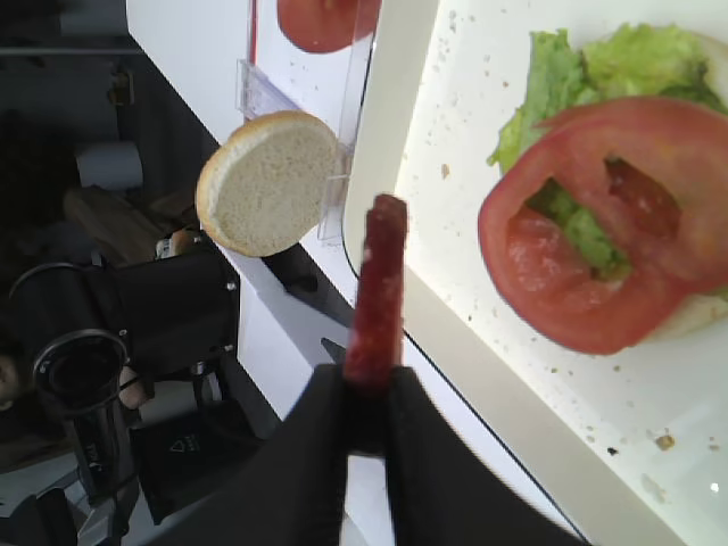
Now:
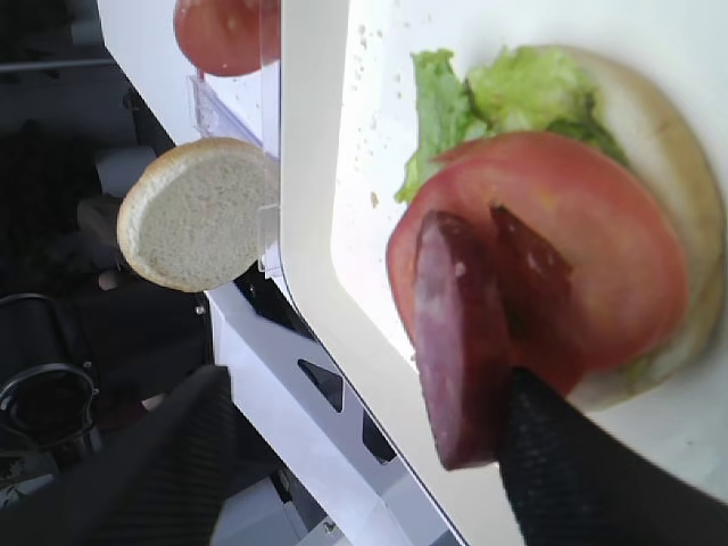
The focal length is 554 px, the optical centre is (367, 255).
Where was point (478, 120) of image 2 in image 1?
[588, 87]
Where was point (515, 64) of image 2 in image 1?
[634, 39]
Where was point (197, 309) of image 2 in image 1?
[228, 285]
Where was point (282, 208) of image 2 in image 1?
[351, 178]
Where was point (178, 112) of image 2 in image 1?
[215, 95]
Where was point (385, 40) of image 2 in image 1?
[477, 24]
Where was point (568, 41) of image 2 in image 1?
[670, 25]
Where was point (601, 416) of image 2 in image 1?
[670, 353]
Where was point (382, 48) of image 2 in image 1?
[473, 32]
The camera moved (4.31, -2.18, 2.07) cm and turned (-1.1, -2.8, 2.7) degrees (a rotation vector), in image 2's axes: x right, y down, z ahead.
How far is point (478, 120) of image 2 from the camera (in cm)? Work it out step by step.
In image 1: (588, 87)
Lens distortion: small
With the camera's turn undone = (588, 87) rotated by (1.1, 2.8, -2.7) degrees = (613, 60)
Shift in x = 613 - 478 = 135 px
Pixels from centre = 613 - 367 = 246 px
Depth = (focal length · move right - pixels from centre · move ahead) / shift = (554 · 4.31 - 246 · 2.07) / 135 = (2387.74 - 509.22) / 135 = 1878.52 / 135 = 13.9 cm
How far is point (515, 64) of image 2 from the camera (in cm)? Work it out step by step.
In image 1: (634, 39)
Lens distortion: small
With the camera's turn undone = (634, 39) rotated by (1.1, 2.8, -2.7) degrees = (659, 8)
Shift in x = 659 - 515 = 144 px
Pixels from centre = 659 - 367 = 292 px
Depth = (focal length · move right - pixels from centre · move ahead) / shift = (554 · 4.31 - 292 · 2.07) / 144 = (2387.74 - 604.44) / 144 = 1783.3 / 144 = 12.4 cm
